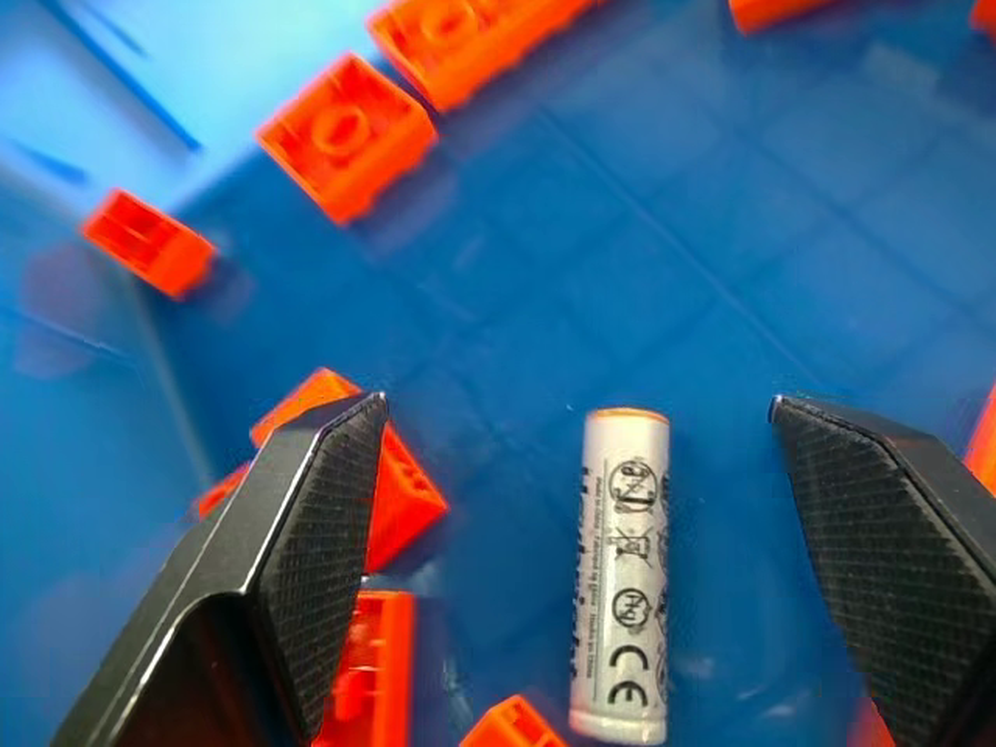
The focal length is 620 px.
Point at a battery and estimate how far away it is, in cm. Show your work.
Location: (620, 582)
Edges: (576, 576), (666, 577)
Apparent size = √((666 - 576)² + (577 - 576)²) = 90 px
True size ≈ 1.3 cm
Depth = focal length × true size / apparent size = 620 × 1.3 / 90 = 9.0 cm
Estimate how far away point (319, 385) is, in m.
0.102
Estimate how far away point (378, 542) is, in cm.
10.8
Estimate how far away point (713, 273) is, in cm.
11.9
